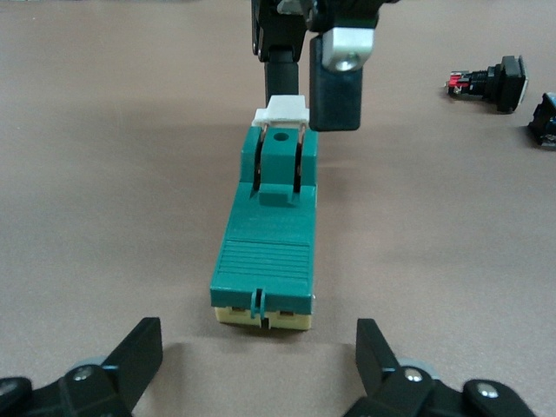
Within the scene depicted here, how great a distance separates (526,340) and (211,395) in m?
0.14

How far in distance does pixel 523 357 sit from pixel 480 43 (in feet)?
1.41

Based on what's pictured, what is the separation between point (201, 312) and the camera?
162mm

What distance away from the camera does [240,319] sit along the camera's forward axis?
15.3 cm

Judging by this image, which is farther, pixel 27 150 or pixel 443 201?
pixel 27 150

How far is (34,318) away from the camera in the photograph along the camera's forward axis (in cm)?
16.0

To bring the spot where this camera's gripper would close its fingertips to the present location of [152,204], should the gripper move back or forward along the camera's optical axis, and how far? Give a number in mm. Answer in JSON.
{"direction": "forward", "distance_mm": 53}

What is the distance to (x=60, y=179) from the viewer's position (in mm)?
237

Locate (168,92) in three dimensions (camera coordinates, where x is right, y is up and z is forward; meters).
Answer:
(-0.113, 0.121, 0.337)

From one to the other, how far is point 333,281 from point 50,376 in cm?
13.2

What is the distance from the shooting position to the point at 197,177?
0.779 feet

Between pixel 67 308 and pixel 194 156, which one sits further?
pixel 194 156

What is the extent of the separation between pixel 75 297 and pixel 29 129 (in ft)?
0.66

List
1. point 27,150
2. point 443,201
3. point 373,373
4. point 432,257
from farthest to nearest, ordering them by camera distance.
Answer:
point 27,150 → point 443,201 → point 432,257 → point 373,373

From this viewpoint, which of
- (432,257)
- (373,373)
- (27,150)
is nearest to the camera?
(373,373)

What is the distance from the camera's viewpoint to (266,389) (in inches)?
5.36

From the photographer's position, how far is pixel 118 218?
0.683 ft

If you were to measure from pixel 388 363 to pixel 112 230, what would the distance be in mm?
168

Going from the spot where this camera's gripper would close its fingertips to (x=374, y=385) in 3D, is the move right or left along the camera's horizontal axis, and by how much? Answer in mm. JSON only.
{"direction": "right", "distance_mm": 44}

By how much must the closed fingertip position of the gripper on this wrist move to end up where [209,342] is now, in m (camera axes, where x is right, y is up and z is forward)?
(-0.022, 0.004, -0.014)

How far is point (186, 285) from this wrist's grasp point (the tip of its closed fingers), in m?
0.05

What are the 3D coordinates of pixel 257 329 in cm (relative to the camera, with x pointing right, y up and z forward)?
(-1.1, -5.4, 15.5)

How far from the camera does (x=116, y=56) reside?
1.358ft

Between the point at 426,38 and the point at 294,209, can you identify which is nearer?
the point at 294,209

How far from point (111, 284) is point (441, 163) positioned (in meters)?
0.23

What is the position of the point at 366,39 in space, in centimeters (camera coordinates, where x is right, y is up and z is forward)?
(3.2, 6.4, 12.4)

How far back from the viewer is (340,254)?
7.30 inches
